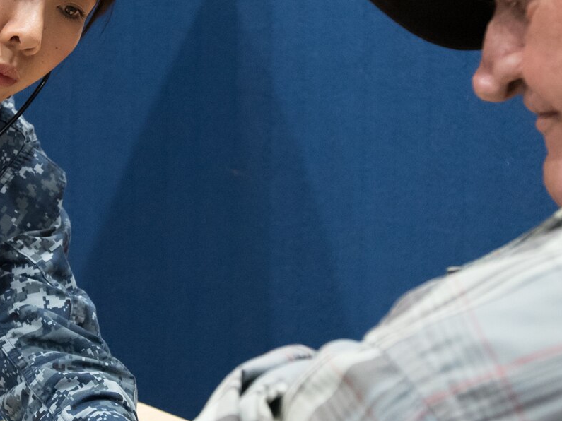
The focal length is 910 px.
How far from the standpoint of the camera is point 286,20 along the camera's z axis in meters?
2.36

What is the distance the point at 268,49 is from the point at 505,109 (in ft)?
2.21

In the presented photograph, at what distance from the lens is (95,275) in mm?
2264

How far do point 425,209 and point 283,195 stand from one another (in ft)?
1.34

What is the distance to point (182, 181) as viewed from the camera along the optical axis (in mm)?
2394

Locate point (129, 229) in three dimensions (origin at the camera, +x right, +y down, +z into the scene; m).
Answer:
(-0.39, 0.05, 2.31)

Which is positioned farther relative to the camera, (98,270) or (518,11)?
(98,270)

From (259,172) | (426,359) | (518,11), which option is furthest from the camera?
(259,172)

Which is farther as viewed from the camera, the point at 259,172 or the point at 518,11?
the point at 259,172

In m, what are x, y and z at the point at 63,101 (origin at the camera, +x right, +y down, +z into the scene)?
(-0.52, -0.26, 2.13)

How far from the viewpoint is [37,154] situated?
117 cm

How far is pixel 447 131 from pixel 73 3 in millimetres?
1227

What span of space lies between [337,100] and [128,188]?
568 mm

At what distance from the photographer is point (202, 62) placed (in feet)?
7.86

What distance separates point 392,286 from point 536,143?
0.50 m

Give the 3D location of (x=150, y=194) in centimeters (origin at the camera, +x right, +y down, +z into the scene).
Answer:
(-34, -4, 234)

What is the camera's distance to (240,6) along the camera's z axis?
2412mm

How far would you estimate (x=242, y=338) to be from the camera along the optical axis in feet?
8.17

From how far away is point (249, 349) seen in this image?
2.48m

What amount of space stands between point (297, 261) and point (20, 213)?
4.40 feet

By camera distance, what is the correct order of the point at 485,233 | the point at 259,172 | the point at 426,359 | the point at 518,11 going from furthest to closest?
1. the point at 259,172
2. the point at 485,233
3. the point at 518,11
4. the point at 426,359

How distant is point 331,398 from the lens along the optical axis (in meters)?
0.38

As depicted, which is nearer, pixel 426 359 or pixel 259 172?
pixel 426 359
